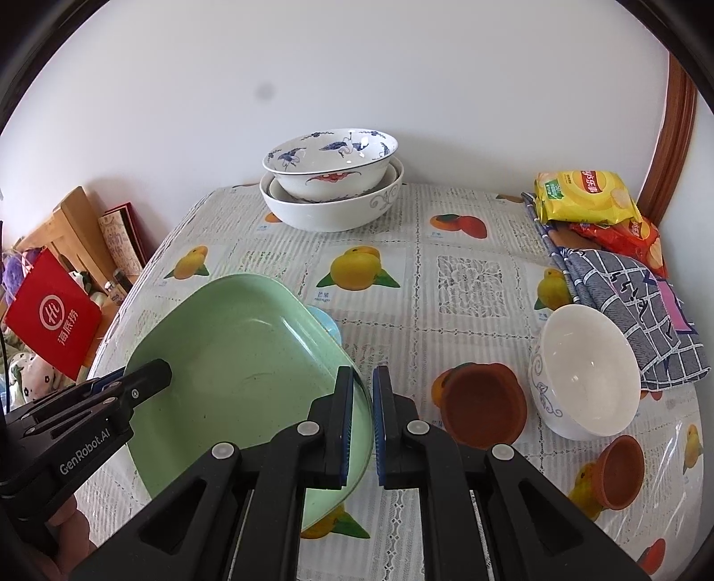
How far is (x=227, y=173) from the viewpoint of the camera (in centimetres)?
45.9

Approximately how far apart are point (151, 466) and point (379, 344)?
0.694 ft

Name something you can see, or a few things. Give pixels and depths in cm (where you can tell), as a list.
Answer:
- blue plate (325,321)
- green plate (241,358): 15.6 cm

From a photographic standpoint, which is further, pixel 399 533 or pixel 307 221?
pixel 307 221

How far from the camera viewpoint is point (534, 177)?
0.398 meters

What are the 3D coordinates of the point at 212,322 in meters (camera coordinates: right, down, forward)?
(-0.096, 0.011, 0.157)

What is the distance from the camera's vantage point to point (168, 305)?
0.292 m

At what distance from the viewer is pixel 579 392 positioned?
7.87 inches

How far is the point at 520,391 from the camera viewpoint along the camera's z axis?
0.184 meters

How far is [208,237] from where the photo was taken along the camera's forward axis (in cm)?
37.2

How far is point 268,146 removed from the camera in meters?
0.419

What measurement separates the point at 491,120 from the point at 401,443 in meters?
0.478

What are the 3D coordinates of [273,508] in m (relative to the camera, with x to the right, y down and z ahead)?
(-0.019, 0.044, 0.045)

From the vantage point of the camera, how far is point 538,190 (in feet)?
1.161

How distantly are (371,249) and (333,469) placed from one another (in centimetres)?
27.8

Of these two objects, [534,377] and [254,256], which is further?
[254,256]

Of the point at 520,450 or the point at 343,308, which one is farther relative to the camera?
the point at 343,308

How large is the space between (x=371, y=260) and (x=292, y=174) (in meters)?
0.133
